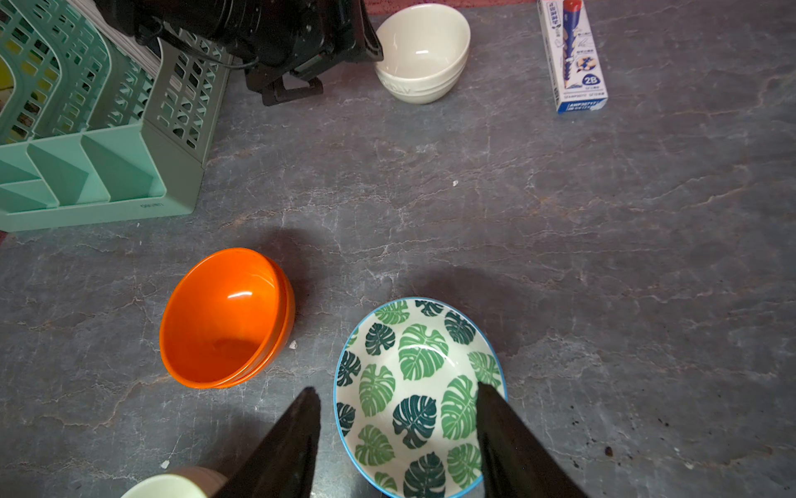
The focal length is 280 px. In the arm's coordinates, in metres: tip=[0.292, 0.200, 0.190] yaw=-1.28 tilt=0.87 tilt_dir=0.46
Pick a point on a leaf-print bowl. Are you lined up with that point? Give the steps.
Leaf-print bowl: at (414, 388)
Spot straight below the gripper: (430, 382)
Error right in the picture ≈ -0.014 m
Error up in the picture ≈ -0.004 m
Picture right, in the arm's axes = (cos(yaw), sin(yaw)) = (cos(-1.28), sin(-1.28)) = (0.287, -0.958)
Picture up, in the arm's axes = (-sin(yaw), cos(yaw)) = (0.958, 0.287)
Move = error right · picture right + error up · picture up = -0.014 · (0.287, -0.958) + (-0.004) · (0.958, 0.287) = (-0.008, 0.012) m
Target = tip + move = (0.292, 0.200) + (-0.008, 0.012) = (0.284, 0.212) m
Length of the move = √((-0.008)² + 0.012²) = 0.014 m
Lined up (within 0.02 m)? 0.014 < 0.02, so yes
